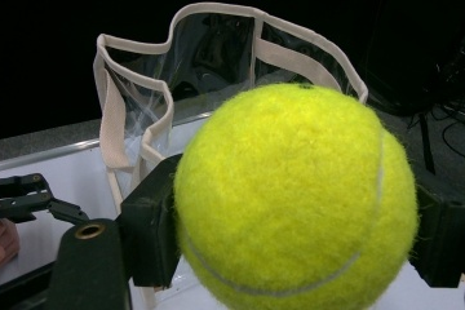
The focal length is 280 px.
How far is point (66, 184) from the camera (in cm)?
38.7
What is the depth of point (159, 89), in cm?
24.1
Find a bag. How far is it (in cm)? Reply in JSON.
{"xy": [233, 49], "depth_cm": 37.5}
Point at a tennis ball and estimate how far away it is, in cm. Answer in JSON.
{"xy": [295, 196], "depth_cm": 5.8}
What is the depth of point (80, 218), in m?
0.265
